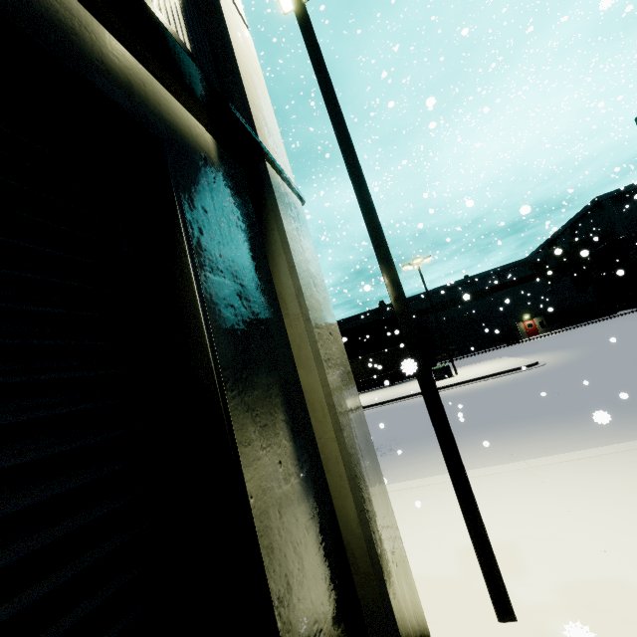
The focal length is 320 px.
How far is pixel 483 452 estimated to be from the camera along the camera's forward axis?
337 inches

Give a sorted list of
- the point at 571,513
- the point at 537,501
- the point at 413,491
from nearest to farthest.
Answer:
the point at 571,513, the point at 537,501, the point at 413,491

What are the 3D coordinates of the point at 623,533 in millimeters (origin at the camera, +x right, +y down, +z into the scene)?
(3745, 2645, 3910)

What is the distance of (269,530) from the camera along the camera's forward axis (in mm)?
1578

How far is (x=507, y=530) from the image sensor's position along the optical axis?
4.62m

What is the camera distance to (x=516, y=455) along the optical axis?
776cm

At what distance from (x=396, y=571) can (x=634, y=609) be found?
94.2 inches

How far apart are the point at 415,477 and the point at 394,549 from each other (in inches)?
241

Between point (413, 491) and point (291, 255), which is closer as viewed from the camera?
point (291, 255)

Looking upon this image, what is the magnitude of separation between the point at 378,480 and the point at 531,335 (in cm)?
5091

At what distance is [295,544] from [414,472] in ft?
25.8

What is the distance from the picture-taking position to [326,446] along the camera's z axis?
2.44m

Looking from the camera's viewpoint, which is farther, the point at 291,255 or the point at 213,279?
the point at 291,255

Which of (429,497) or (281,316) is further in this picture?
(429,497)

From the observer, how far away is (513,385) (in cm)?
1625

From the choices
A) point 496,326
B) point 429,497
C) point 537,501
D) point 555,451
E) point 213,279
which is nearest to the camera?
point 213,279

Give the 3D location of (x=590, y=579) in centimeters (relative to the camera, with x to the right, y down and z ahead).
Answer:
(290, 279, 340)

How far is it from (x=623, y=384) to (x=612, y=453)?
23.4 ft

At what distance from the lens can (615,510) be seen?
14.4 ft

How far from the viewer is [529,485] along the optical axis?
568 centimetres

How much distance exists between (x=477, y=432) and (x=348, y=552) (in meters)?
9.69

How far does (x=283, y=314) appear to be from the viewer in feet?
8.67

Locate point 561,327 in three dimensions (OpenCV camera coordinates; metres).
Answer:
(33.26, 1.29, 43.53)
